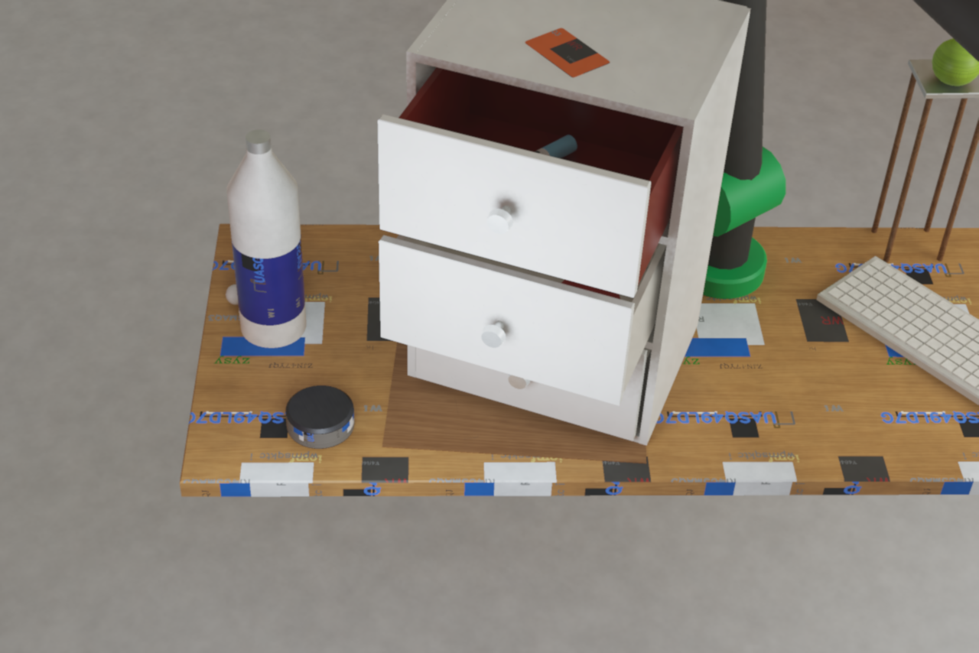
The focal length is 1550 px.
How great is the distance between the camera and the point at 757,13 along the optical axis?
192.8 centimetres

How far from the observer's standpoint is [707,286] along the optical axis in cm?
214.5

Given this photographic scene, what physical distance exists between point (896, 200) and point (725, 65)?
6.485 ft

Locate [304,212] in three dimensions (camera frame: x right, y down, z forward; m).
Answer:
(-0.416, -0.254, 3.465)

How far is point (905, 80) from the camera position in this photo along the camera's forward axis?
394.4 cm

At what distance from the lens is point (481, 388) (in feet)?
6.469

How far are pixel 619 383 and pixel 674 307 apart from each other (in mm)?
164

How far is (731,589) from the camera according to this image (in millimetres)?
2723

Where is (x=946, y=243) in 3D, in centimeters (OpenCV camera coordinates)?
(65.4, -11.9, 221.4)

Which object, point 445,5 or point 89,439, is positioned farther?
point 89,439

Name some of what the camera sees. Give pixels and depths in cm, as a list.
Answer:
- can (320,417): 191.6 cm

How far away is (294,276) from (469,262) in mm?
375

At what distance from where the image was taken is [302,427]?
1.904 meters

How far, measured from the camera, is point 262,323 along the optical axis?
6.648 ft

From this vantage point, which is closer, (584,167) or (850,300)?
(584,167)

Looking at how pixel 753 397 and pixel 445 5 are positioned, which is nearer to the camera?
pixel 445 5

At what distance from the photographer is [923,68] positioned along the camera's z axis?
81.65 inches

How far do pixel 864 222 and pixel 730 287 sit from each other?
4.834 feet
